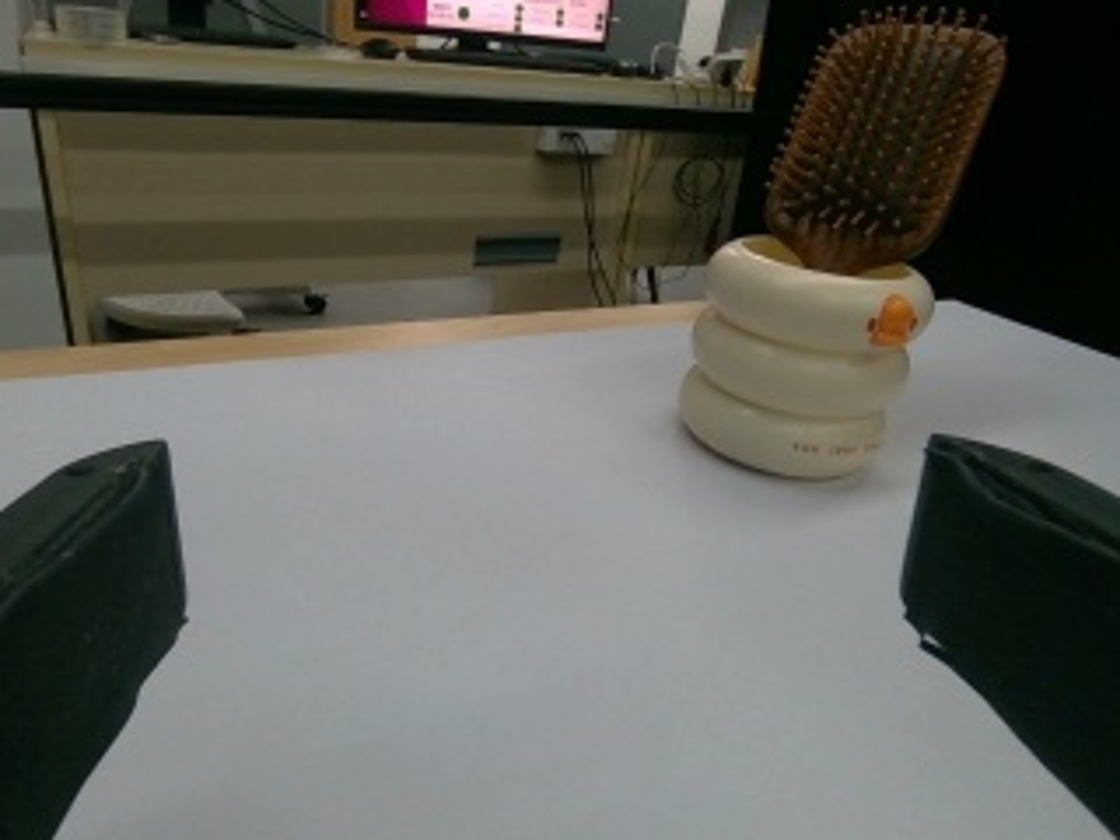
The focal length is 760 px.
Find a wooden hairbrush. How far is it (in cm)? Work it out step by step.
Location: (908, 71)
Edge pixels: (801, 104), (962, 171)
Apparent size = √((962 − 801)² + (171 − 104)²) = 174 px
Physical size ≈ 8.1 cm
Distance from the camera = focal length × physical size ÷ apparent size = 760 × 8.1 ÷ 174 = 35.4 cm
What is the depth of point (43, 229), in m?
1.25
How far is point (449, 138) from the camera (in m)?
1.50
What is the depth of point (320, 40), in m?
1.64
